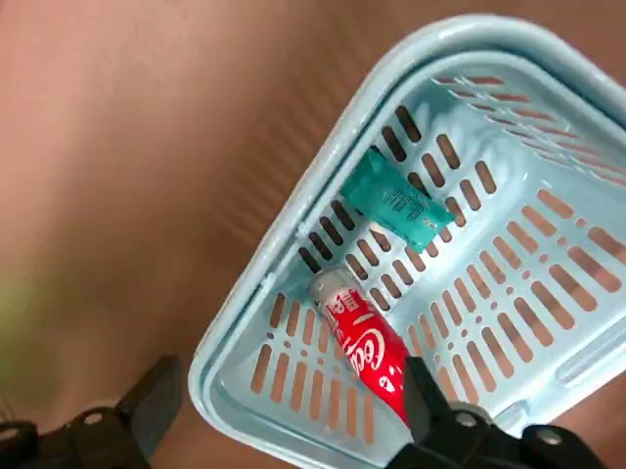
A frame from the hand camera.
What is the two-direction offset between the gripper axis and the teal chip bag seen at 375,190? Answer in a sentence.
The gripper should go 6.2 cm to the right and 7.1 cm up.
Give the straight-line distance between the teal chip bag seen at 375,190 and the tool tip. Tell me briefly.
Close to 23.4 cm.
